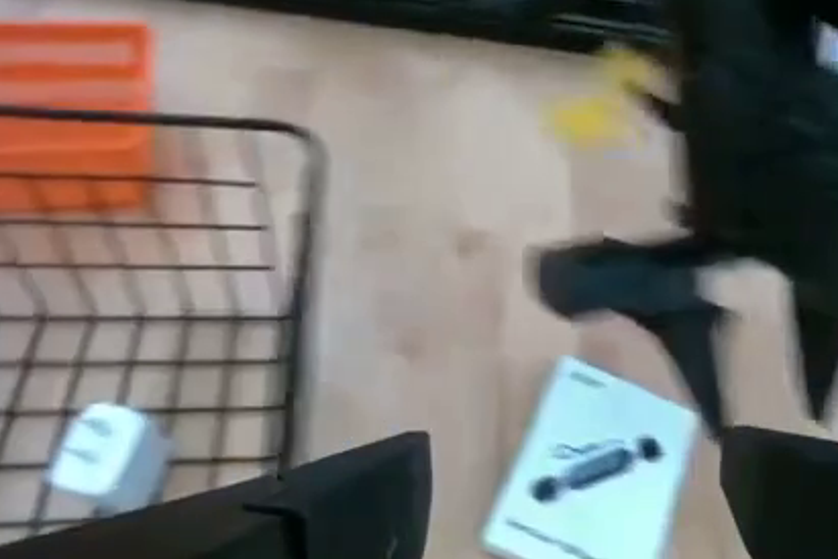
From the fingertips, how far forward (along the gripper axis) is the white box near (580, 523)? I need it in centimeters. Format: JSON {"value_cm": 18.1}
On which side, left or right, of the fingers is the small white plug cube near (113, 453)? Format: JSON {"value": "left"}
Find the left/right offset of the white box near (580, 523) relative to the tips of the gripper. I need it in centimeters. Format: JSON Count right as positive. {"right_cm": 2.3}
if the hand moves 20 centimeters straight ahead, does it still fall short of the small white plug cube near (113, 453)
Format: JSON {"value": false}
